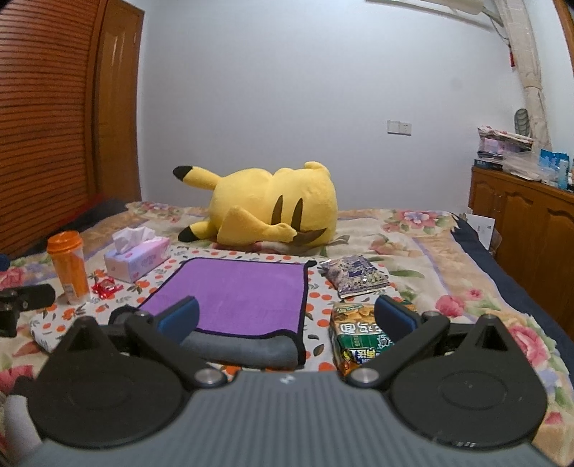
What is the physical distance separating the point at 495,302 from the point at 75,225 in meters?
1.29

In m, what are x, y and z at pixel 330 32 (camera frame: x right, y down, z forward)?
(0.294, -1.382, 1.411)

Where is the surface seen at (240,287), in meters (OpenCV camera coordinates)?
(-0.093, 0.103, 0.517)

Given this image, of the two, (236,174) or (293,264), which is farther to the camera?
(236,174)

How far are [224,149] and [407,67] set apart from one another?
1420mm

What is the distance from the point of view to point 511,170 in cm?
108.6

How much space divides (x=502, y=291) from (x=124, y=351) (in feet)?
2.39

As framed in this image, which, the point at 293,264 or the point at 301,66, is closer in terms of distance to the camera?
the point at 293,264

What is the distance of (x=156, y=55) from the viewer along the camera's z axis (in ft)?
5.19

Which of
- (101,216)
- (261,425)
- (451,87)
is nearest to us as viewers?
(261,425)

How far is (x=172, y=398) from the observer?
0.04 meters

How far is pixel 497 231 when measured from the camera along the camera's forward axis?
124.1cm

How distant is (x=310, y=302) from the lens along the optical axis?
478mm

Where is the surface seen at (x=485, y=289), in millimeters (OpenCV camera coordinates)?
(479, 132, 505)

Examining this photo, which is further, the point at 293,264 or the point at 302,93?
the point at 302,93

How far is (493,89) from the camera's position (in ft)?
4.29

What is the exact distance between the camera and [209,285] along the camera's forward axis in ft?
1.70

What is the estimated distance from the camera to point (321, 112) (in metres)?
1.62

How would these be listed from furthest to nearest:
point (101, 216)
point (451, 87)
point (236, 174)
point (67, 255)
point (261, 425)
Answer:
1. point (451, 87)
2. point (101, 216)
3. point (236, 174)
4. point (67, 255)
5. point (261, 425)

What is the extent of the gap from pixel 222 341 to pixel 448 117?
1917mm

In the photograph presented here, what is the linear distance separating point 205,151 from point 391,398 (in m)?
1.97

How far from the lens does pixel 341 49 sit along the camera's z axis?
1.45 m

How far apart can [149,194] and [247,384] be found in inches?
89.14
